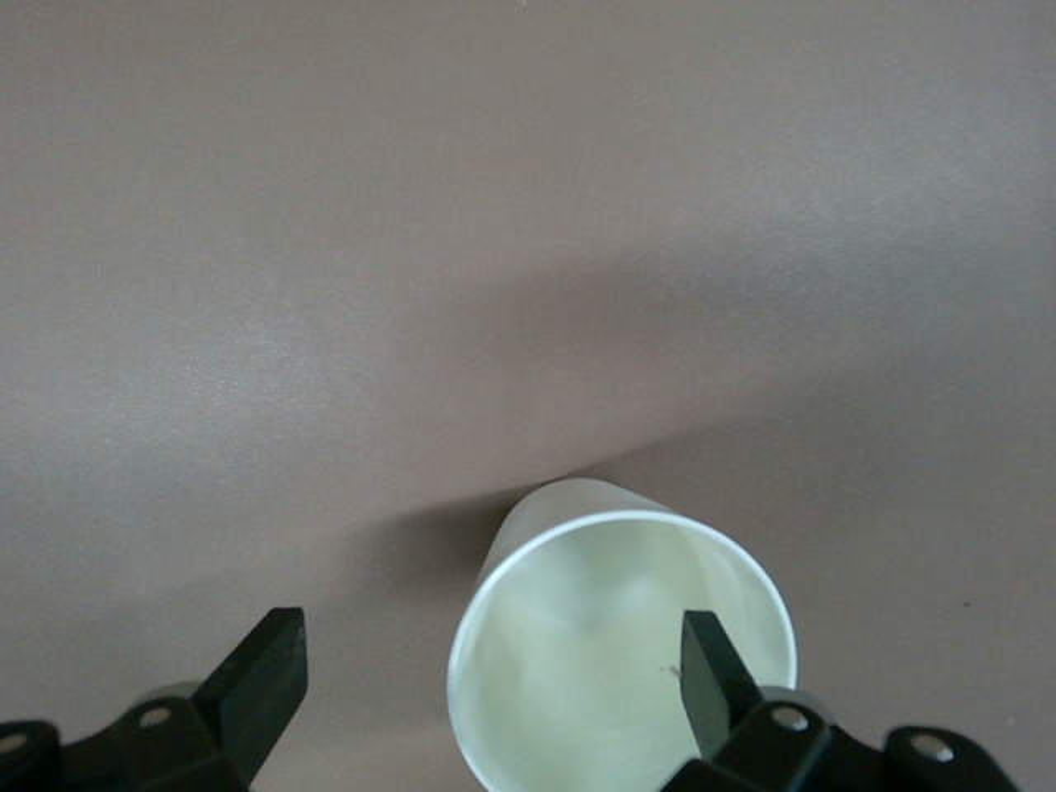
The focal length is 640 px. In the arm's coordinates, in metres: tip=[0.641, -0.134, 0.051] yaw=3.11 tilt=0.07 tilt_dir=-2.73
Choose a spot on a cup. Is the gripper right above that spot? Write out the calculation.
Cup: pixel (563, 669)
Going straight down, the gripper lands at: (493, 608)
Error right in the picture ≈ 0.023 m
Error up in the picture ≈ -0.026 m
Picture right, in the arm's axes = (cos(yaw), sin(yaw)) = (cos(3.11), sin(3.11)) = (-1.000, 0.032)
Picture up, in the arm's axes = (-sin(yaw), cos(yaw)) = (-0.032, -1.000)
Move = error right * picture right + error up * picture up = 0.023 * (-1.000, 0.032) + (-0.026) * (-0.032, -1.000) = (-0.022, 0.027) m
Target = tip + move = (0.641, -0.134) + (-0.022, 0.027) = (0.619, -0.107) m
Length of the move = sqrt((-0.022)^2 + 0.027^2) = 0.035 m
Lined up (within 0.02 m)? 0.035 >= 0.02, so no
